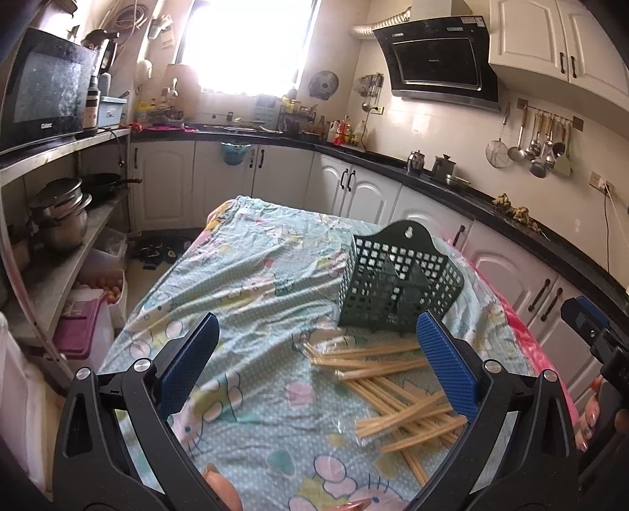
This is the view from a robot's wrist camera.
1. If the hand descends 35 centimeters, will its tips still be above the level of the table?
no
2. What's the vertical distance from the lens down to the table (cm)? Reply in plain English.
The camera is 25.2 centimeters above the table.
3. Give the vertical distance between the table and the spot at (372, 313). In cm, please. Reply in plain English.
The spot at (372, 313) is 2.9 centimeters above the table.
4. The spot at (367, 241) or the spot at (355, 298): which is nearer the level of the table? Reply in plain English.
The one that's lower is the spot at (355, 298).
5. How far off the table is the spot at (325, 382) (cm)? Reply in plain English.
The spot at (325, 382) is 0.0 centimeters above the table.
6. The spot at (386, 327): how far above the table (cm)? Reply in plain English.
Relative to the table, the height of the spot at (386, 327) is 0.0 centimeters.
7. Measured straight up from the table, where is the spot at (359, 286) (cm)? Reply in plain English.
Measured up from the table, the spot at (359, 286) is at 7.4 centimeters.
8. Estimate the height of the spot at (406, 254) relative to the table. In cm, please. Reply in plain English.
The spot at (406, 254) is 10.3 centimeters above the table.
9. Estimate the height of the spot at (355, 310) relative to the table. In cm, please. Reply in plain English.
The spot at (355, 310) is 2.9 centimeters above the table.
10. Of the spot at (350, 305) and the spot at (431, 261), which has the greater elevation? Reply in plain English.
The one that's higher is the spot at (431, 261).
